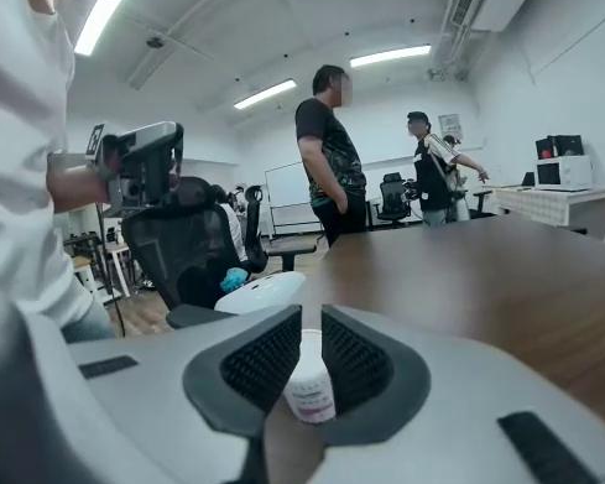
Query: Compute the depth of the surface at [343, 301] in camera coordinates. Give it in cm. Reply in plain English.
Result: The surface at [343, 301] is at a depth of 35.1 cm.
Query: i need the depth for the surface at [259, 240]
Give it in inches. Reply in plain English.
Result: The surface at [259, 240] has a depth from the camera of 75.9 in.
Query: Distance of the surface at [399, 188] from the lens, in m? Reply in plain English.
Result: From where the picture was taken, the surface at [399, 188] is about 3.101 m away.
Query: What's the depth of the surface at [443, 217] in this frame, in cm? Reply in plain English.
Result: Relative to the camera, the surface at [443, 217] sits at a depth of 128.8 cm.
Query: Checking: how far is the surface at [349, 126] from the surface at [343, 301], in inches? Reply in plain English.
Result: A string stretched from the surface at [349, 126] to the surface at [343, 301] would measure 166.1 in.
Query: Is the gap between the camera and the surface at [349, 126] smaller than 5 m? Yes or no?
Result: Yes.
